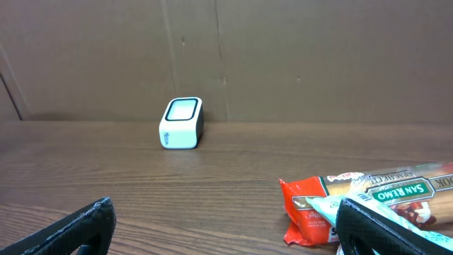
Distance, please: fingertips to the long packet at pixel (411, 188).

31.0cm.

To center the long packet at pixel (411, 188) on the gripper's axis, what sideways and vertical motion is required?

Right 23.6cm, down 12.0cm.

